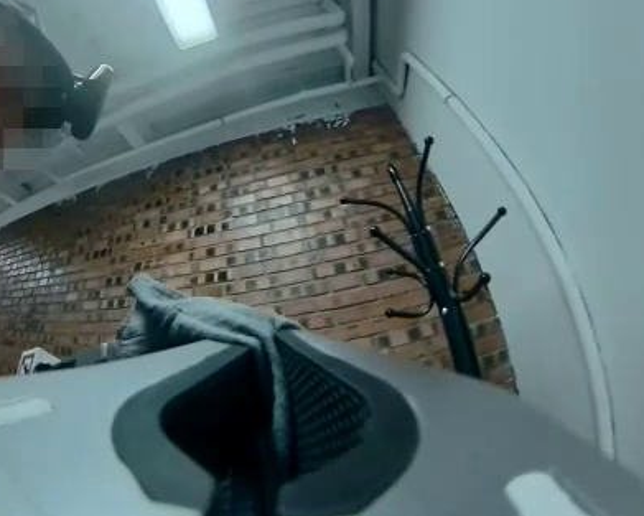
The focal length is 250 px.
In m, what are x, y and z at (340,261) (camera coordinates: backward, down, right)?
(-1.031, 0.014, 0.074)

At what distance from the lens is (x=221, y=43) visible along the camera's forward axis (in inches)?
34.90

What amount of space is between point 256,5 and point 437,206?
1.471 m

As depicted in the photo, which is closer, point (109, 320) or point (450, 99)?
point (450, 99)

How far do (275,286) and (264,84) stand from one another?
4.647 feet

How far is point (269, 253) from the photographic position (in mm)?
1059

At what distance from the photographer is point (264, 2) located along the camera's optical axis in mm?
928

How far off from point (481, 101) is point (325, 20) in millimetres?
887

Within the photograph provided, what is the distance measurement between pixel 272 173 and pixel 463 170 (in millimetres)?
878

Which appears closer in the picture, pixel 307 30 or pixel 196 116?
pixel 307 30

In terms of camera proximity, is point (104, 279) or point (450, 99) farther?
point (104, 279)

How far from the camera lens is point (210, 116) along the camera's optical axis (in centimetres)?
156.2

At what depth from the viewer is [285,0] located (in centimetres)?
95.2

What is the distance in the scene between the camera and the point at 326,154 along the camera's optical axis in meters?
1.224

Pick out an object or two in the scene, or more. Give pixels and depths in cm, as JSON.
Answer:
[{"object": "coat rack", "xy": [432, 259], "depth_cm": 58.2}]

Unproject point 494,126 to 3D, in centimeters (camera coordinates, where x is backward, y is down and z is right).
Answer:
(-65.8, -38.0, 56.3)

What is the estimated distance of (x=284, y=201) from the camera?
3.748 ft

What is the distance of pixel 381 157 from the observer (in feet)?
3.922
